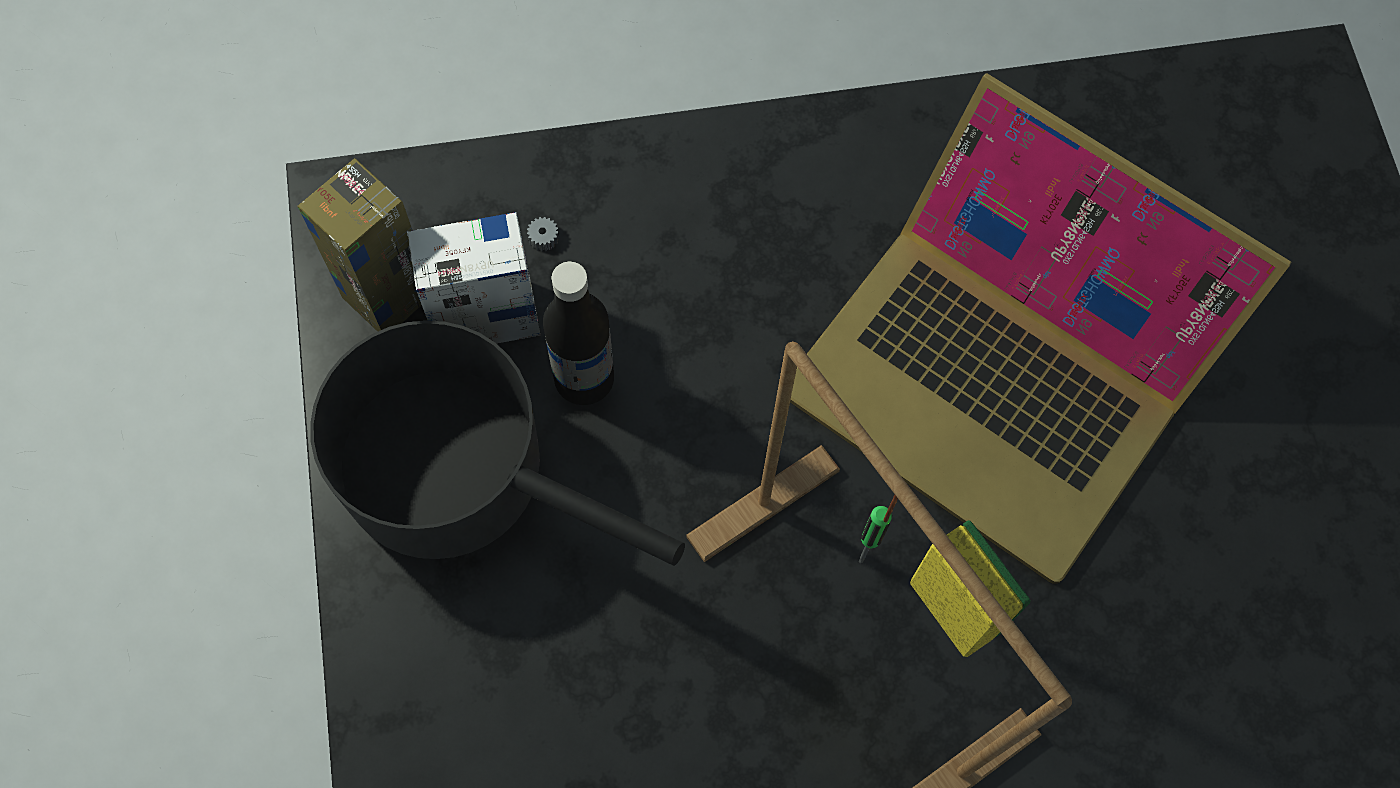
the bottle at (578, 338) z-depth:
1.4 metres.
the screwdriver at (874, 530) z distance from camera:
1.2 metres.
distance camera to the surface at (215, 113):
2.6 metres.
